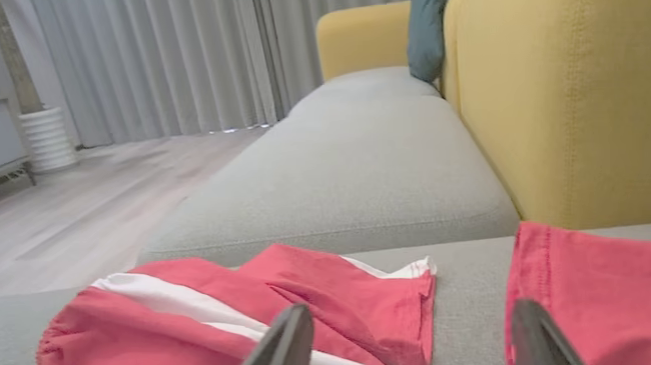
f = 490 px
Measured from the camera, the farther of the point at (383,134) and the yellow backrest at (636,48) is the point at (383,134).
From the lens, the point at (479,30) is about 109.1 cm away.
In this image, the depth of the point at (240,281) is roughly 29.1 cm.
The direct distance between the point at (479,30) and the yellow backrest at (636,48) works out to 61.9 cm.
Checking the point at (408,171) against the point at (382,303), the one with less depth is the point at (382,303).
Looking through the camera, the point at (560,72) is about 54.8 cm away.
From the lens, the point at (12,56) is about 348.5 cm away.
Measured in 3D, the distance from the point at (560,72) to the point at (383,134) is 52.6 cm.
